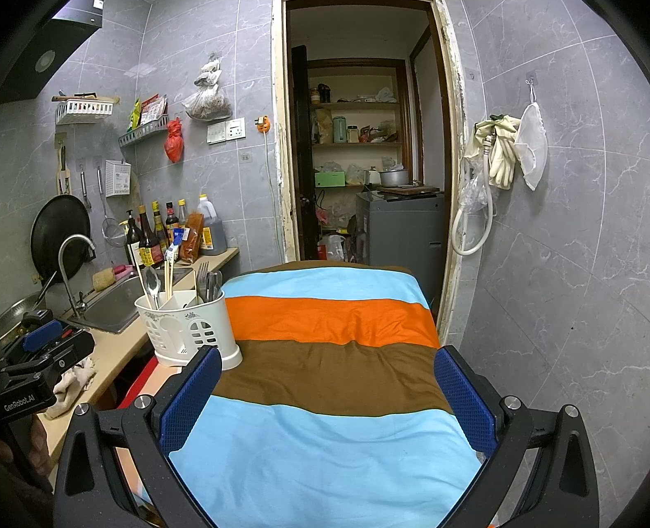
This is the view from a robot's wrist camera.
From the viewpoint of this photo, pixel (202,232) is 37 in away.
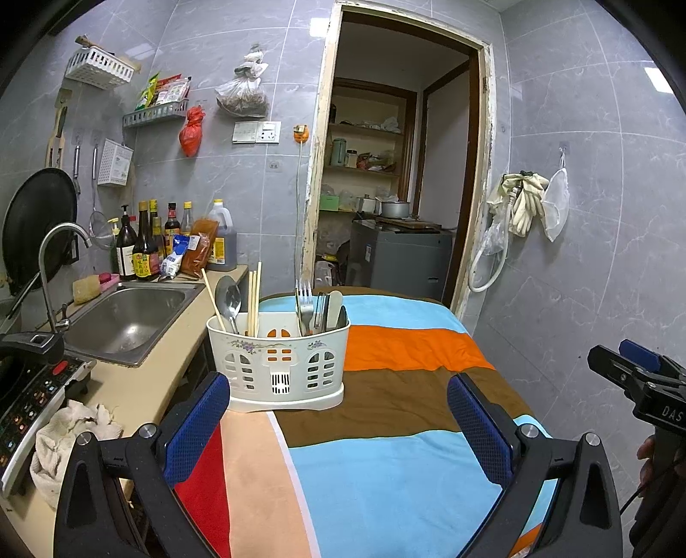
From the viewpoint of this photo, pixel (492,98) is 30 in away.
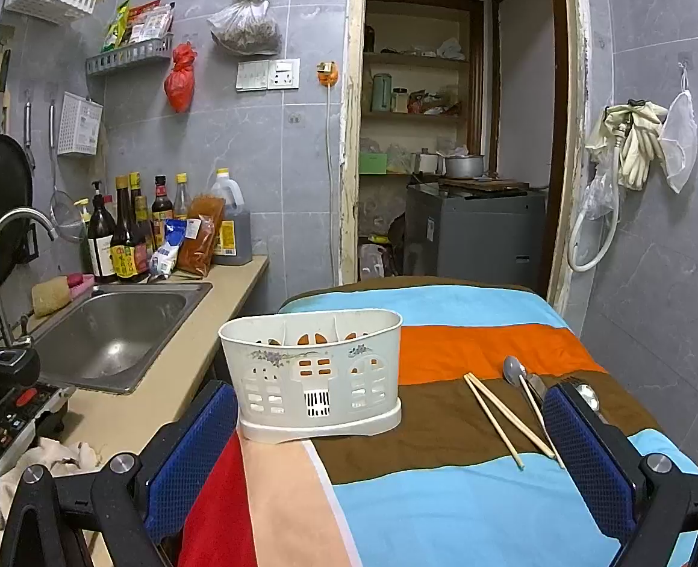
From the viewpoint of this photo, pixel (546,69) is 50 in away.
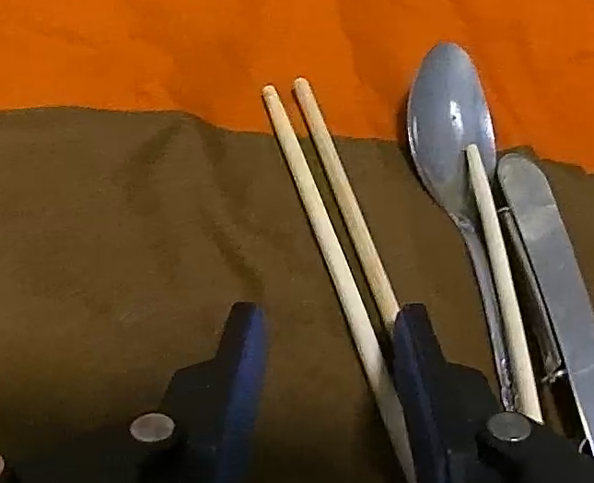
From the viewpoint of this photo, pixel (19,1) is 6 in away.
